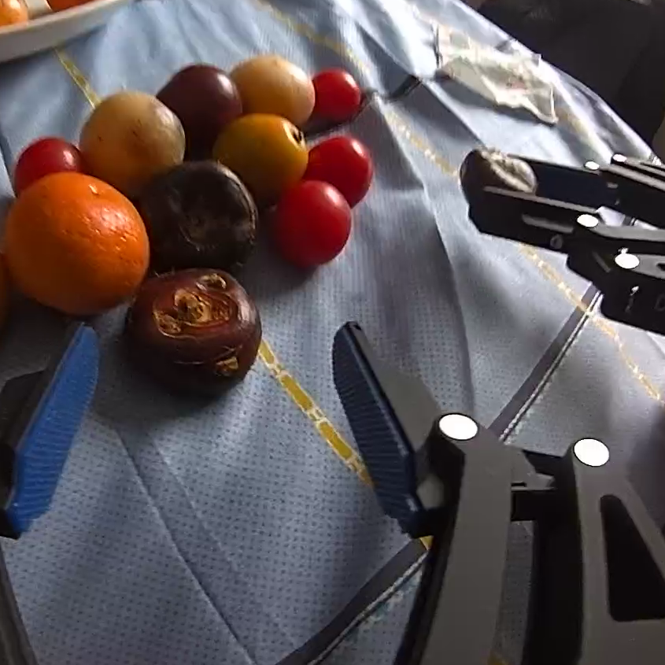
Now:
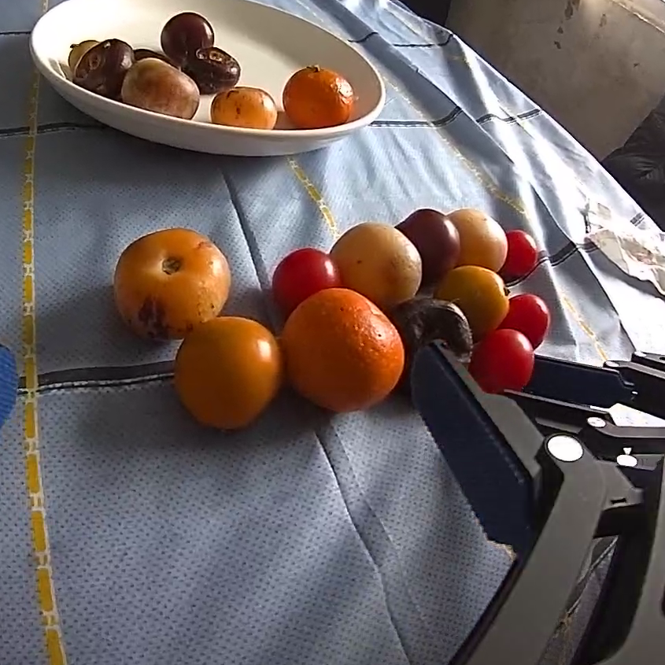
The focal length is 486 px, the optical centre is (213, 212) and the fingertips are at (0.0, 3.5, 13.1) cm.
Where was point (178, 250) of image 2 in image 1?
out of view
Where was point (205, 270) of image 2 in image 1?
out of view
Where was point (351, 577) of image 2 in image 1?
[122, 513]
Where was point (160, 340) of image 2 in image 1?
out of view
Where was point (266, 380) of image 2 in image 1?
out of view
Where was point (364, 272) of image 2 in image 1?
[106, 150]
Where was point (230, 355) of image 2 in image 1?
out of view
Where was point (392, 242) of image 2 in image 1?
[135, 109]
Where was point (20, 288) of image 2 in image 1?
out of view
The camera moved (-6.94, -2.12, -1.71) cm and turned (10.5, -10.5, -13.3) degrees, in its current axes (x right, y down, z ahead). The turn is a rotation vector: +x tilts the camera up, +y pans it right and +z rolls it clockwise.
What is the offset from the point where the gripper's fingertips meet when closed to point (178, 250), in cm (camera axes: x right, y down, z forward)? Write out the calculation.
In image 1: out of view, so can't triangulate
Estimated depth ≈ 18.2 cm
Right of the camera = (x - centre x) · depth / focal length = (178 - 213) · 18.2 / 486 = -1.3 cm
Down from the camera = (y - centre y) · depth / focal length = (250 - 212) · 18.2 / 486 = 1.4 cm
Offset = (right, down, depth) - fingertips = (-1.3, 1.4, 18.2) - (0.0, 3.5, 13.1) = (-1.3, -2.1, 5.1) cm
Would the fingertips close on that exact spot? no
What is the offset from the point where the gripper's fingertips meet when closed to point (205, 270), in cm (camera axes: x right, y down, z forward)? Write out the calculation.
In image 1: out of view, so can't triangulate
Estimated depth ≈ 17.8 cm
Right of the camera = (x - centre x) · depth / focal length = (205 - 213) · 17.8 / 486 = -0.3 cm
Down from the camera = (y - centre y) · depth / focal length = (270 - 212) · 17.8 / 486 = 2.1 cm
Offset = (right, down, depth) - fingertips = (-0.3, 2.1, 17.8) - (0.0, 3.5, 13.1) = (-0.3, -1.4, 4.7) cm
Would the fingertips close on that exact spot? no
